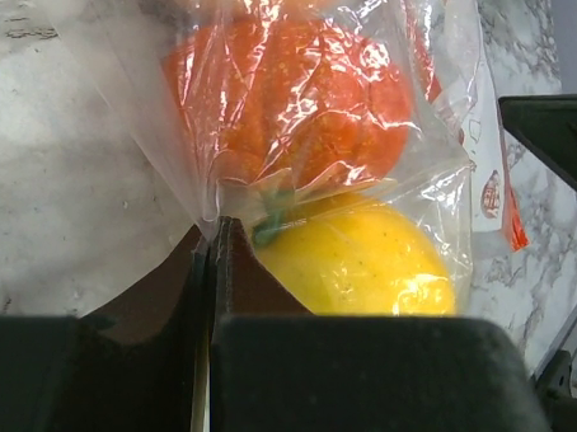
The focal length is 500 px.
Operator: Hey, how wide's the red-orange tomato at (290, 103)?
Robot: around 0.047 meters
Operator: Tell me the distance between the camera and the red-orange tomato at (290, 103).
Robot: around 0.139 meters
Operator: What's the depth to the lemon at (350, 256)?
Robot: around 0.145 meters
